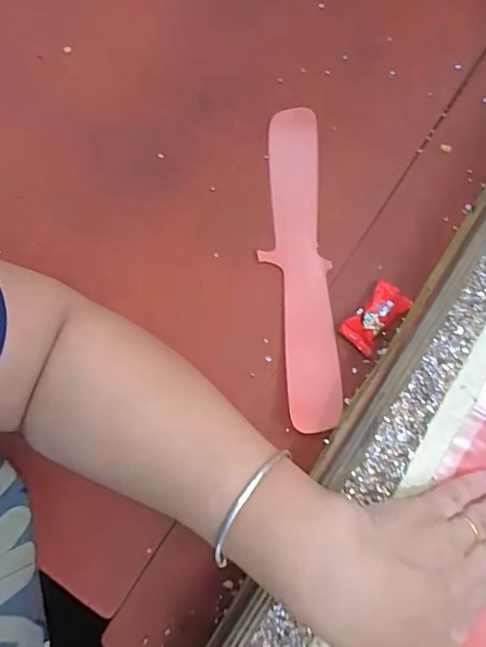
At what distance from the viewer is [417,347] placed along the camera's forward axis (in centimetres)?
28.6

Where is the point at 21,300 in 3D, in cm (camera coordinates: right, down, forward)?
(-11.6, -1.7, 27.4)

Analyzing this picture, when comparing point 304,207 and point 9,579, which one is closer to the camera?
point 9,579

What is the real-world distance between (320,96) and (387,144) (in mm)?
64

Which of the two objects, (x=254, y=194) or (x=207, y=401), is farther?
(x=254, y=194)

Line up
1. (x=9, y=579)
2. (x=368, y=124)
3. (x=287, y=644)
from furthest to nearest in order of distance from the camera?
(x=368, y=124) → (x=287, y=644) → (x=9, y=579)

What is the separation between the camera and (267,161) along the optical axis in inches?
13.67

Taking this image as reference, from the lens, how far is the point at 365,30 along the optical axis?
34.3 centimetres

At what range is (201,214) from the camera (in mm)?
350

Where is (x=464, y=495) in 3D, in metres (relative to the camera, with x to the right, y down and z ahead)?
(0.137, 0.101, 0.291)

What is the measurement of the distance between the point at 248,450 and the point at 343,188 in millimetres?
197

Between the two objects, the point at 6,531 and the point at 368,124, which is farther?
the point at 368,124

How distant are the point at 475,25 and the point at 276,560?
38.7 cm

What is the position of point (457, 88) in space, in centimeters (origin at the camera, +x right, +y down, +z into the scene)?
(16.6, -18.4, 33.1)

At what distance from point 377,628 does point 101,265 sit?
11.18 inches

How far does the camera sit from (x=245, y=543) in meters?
0.24

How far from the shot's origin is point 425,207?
1.080ft

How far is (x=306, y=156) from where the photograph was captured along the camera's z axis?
1.126 feet

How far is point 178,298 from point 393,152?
194 mm

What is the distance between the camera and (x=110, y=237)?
37.2cm

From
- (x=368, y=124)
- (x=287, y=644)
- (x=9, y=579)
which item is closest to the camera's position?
(x=9, y=579)

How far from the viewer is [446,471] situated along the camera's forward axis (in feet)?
0.99

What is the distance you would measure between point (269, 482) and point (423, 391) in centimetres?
12.1
